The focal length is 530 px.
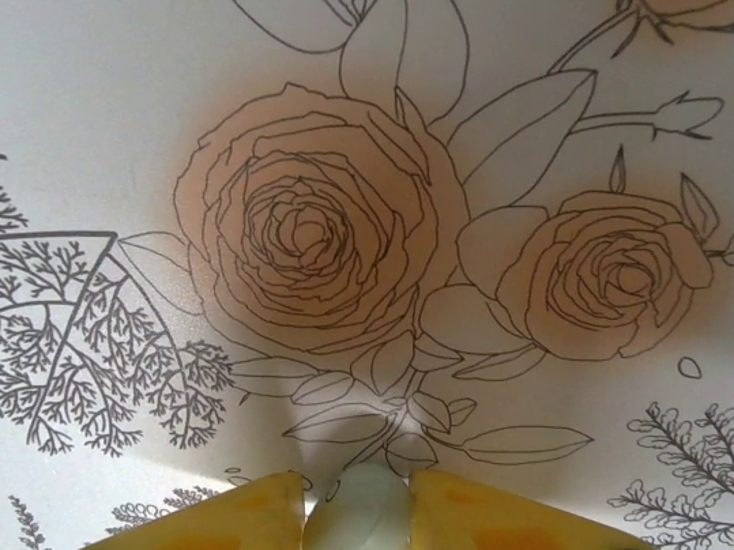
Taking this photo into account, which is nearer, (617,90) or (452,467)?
(617,90)

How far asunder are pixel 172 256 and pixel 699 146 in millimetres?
72

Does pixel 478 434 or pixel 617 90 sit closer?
pixel 617 90

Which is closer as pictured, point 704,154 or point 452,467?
point 704,154

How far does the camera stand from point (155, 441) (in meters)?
0.092

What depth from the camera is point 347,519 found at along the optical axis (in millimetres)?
83

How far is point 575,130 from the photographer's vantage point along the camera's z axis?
6.7 cm

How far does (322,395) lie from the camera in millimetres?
86

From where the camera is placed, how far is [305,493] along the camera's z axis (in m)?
0.095

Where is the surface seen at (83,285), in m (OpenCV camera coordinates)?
(-0.043, 0.002, 0.080)

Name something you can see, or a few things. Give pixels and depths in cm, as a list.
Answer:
- table (74, 130): 7.0 cm

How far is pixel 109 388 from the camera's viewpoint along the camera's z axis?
0.287 feet

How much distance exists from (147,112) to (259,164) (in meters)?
0.016

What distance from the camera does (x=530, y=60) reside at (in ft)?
0.211

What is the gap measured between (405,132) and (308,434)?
52 millimetres

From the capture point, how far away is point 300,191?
0.236 feet

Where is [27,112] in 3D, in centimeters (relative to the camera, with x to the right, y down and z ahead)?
(-4.5, -2.2, 6.9)
